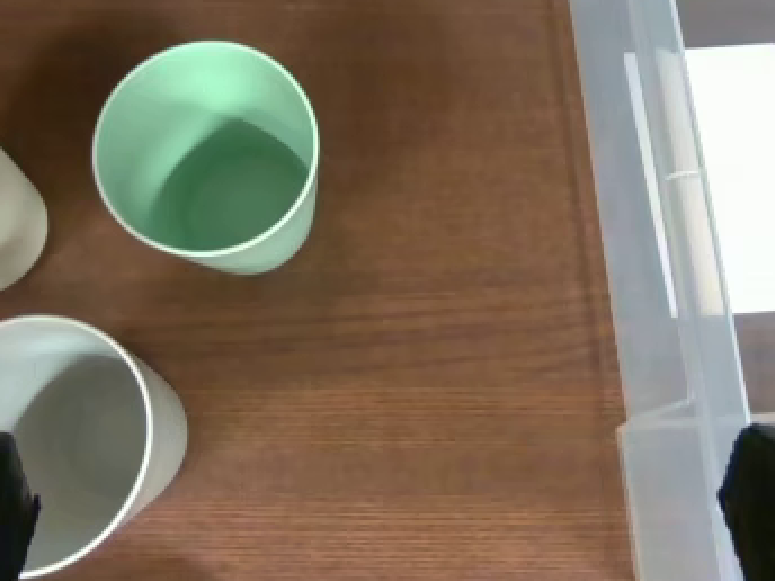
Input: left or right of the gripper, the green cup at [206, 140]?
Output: Left, I think.
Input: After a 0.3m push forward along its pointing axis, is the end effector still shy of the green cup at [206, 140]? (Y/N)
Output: N
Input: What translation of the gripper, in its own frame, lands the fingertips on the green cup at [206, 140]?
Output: Move the gripper 0.077m to the left, 0.038m down and 0.224m forward.
